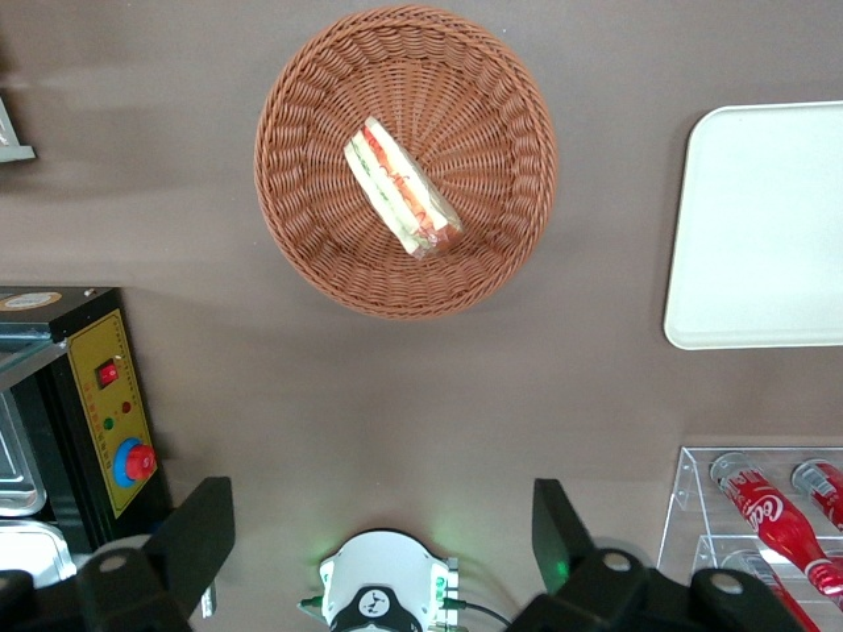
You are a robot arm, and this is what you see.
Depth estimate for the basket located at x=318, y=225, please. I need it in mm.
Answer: 558 mm
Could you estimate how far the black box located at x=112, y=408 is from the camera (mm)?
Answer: 592 mm
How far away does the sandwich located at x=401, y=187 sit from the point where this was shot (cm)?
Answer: 46.0 cm
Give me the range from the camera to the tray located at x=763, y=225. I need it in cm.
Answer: 55.4 cm
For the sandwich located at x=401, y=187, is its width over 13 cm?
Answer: no
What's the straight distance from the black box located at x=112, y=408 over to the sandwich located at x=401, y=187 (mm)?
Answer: 429 mm
